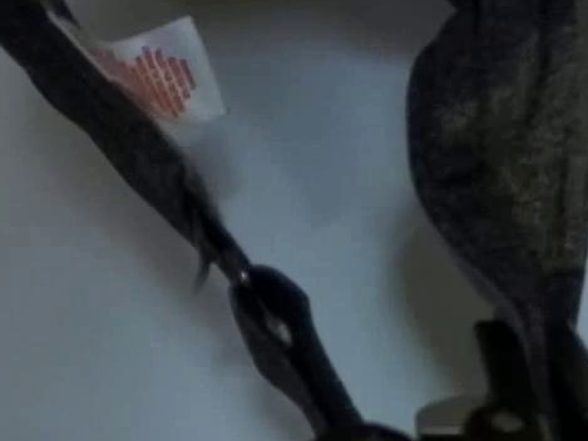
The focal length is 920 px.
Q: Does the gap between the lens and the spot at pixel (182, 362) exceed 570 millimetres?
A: no
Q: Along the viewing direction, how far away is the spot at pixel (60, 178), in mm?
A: Estimated at 300 millimetres.
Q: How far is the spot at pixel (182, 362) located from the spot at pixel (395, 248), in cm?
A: It comes to 6.8 centimetres.
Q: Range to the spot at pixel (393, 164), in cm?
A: It's about 27.2 centimetres away.
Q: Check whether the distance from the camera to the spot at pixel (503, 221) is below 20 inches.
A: yes
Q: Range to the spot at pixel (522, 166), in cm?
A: Approximately 16.8 centimetres.
